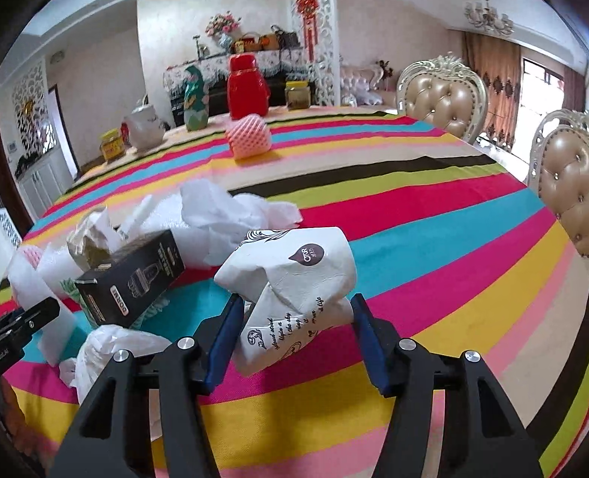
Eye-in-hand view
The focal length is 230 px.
[INFO] the spot at (104, 216) distance from lens: 14.2 centimeters
[INFO] the crumpled printed paper cup at (295, 280) or the spot at (108, 196) farther away: the spot at (108, 196)
[INFO] further back: the spot at (142, 210) or the spot at (214, 293): the spot at (142, 210)
[INFO] the spot at (202, 309) compared to the spot at (384, 427), nearer: the spot at (384, 427)
